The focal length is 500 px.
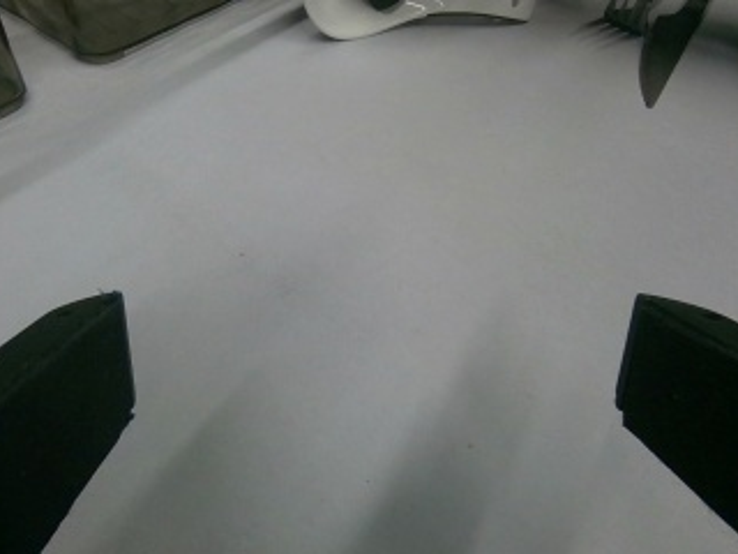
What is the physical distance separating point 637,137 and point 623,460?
0.151 m

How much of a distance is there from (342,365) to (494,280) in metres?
0.059

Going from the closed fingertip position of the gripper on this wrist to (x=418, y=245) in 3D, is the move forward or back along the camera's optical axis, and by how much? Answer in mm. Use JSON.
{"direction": "forward", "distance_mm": 50}

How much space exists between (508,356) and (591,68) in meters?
0.180

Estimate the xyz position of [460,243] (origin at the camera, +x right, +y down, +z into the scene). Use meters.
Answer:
(0.030, -0.011, 0.169)

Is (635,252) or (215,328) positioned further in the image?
(635,252)

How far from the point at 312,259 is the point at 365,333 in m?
0.029

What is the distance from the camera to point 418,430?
0.421 ft

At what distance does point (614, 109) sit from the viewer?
0.776 ft

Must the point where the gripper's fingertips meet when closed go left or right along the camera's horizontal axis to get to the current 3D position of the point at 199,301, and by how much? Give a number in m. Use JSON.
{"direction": "left", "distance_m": 0.048}

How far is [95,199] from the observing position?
148mm

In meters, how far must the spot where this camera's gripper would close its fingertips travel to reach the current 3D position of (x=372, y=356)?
0.028

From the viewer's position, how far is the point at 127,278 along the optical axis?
0.135 m

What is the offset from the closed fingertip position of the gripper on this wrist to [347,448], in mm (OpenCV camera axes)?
(-6, 34, 8)

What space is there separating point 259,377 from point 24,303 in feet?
0.214

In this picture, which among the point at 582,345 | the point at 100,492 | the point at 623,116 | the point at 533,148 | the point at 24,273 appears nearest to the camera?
the point at 100,492

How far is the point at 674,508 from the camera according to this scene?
131mm

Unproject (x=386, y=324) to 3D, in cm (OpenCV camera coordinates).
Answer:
(0.5, 1.4, 14.5)

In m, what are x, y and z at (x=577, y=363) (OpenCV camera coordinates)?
(0.060, 0.025, 0.151)

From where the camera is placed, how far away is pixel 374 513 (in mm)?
114

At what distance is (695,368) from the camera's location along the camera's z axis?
72 millimetres

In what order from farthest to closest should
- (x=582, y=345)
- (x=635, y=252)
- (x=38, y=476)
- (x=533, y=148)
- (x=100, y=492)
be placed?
(x=533, y=148) → (x=635, y=252) → (x=582, y=345) → (x=100, y=492) → (x=38, y=476)

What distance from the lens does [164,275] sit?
0.138 meters

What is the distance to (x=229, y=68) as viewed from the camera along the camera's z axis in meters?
0.199

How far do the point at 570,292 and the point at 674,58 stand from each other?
18.6cm

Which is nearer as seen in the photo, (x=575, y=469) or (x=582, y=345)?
(x=575, y=469)

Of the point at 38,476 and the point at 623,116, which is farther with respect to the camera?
the point at 623,116
